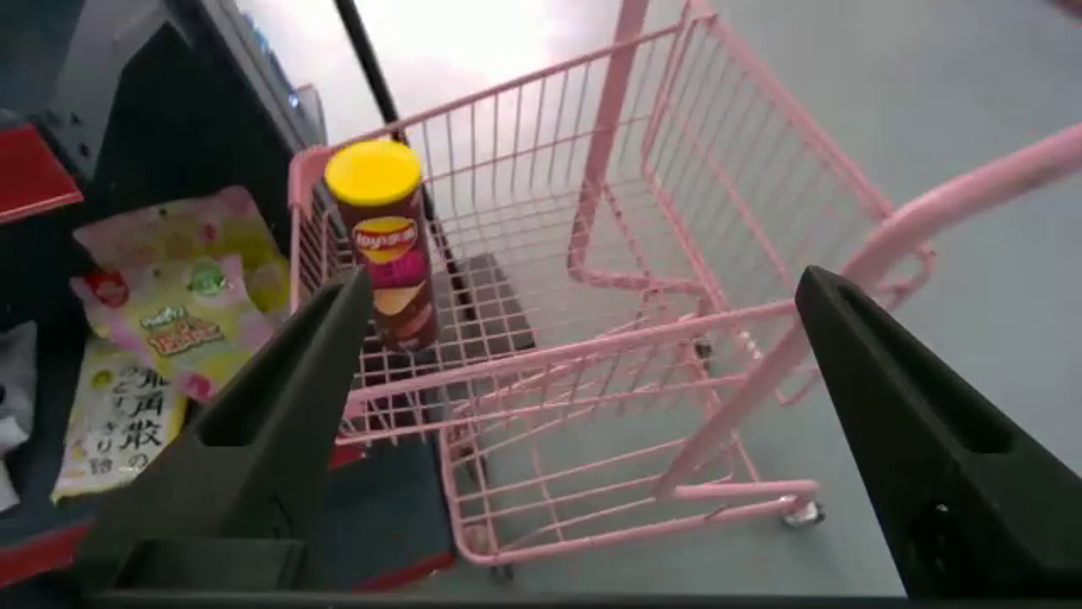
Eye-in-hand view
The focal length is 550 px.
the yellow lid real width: 69 millimetres
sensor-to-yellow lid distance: 411 millimetres
